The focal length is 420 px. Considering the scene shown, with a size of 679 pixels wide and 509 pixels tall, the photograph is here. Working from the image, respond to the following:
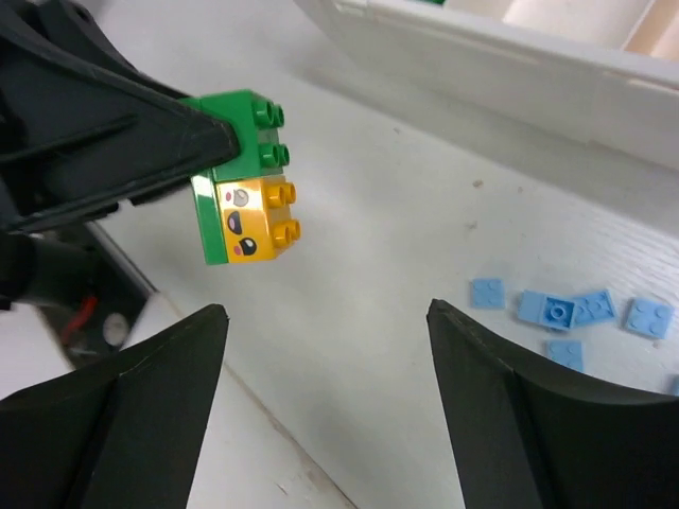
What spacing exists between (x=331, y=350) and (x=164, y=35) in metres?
0.379

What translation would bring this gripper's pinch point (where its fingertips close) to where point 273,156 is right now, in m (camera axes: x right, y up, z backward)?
(-0.020, 0.057, -0.006)

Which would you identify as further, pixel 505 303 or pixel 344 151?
pixel 344 151

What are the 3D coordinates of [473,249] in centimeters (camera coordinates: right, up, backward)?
(7.8, 0.5, -24.9)

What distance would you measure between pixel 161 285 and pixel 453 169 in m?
0.265

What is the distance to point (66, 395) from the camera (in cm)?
7.2

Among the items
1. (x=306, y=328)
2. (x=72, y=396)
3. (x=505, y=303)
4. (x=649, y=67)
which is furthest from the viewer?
(x=306, y=328)

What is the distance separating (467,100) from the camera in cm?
26.1

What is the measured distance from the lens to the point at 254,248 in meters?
0.161

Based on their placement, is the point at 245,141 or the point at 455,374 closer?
the point at 455,374

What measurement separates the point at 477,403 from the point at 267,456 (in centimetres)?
23.3

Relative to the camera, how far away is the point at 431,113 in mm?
277

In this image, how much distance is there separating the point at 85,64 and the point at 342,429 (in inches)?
9.21

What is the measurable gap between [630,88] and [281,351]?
0.246 metres

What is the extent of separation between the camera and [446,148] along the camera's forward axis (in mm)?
268

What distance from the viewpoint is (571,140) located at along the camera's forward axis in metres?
0.233

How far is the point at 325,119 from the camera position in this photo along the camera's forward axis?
0.318 m

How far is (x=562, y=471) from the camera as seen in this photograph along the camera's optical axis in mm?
61

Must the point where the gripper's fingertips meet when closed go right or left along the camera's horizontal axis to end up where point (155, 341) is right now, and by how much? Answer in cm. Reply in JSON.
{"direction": "left", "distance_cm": 4.2}

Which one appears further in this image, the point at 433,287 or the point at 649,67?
the point at 433,287

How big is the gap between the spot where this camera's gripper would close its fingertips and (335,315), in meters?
0.136

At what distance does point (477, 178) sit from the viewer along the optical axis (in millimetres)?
255

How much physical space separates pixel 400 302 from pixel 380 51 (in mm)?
156

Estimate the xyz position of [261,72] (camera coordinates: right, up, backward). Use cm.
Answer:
(-6.9, 15.9, -35.9)

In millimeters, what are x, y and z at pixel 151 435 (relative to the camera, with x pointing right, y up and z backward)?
(-42, -39, -91)

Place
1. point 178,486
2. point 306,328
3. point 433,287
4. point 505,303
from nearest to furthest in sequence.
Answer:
point 178,486 → point 505,303 → point 433,287 → point 306,328

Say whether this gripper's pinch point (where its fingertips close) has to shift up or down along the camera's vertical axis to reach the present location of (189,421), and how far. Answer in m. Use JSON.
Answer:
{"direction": "down", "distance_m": 0.025}
